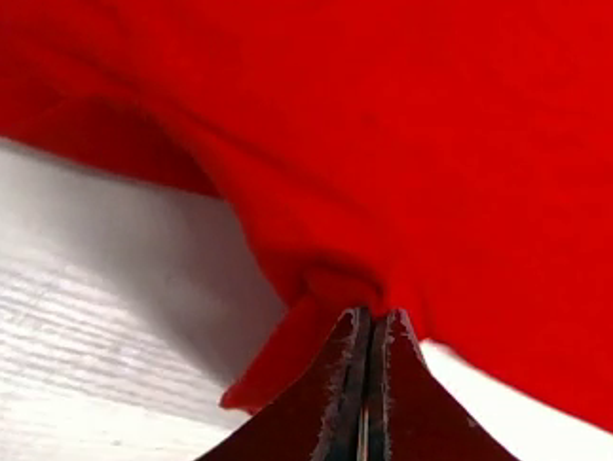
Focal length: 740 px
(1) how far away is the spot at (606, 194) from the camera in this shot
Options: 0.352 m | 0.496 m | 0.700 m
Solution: 0.352 m
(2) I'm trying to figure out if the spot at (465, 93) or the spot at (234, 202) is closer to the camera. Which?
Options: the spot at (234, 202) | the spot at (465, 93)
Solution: the spot at (234, 202)
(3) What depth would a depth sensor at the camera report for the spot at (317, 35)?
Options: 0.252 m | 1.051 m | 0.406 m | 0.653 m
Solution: 0.252 m
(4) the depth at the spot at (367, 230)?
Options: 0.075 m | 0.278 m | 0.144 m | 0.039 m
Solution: 0.278 m
